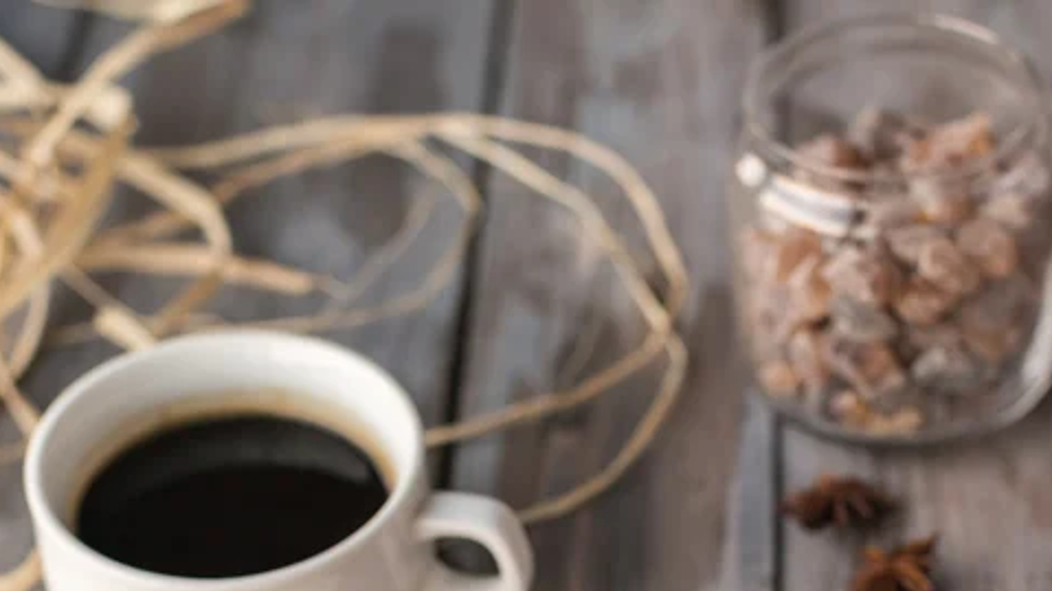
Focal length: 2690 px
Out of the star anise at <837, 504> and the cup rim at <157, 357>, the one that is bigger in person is the cup rim.
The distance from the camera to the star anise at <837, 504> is 0.597 meters.
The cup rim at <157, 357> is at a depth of 0.564 meters.
